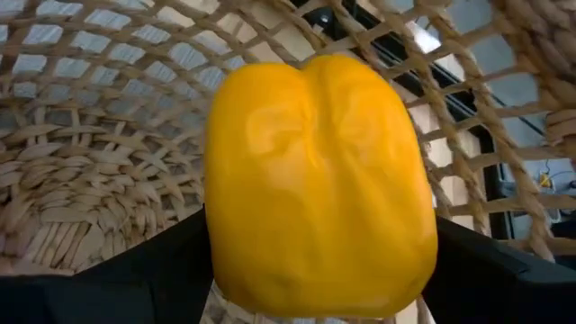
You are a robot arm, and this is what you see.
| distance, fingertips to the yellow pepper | 3.9 cm |
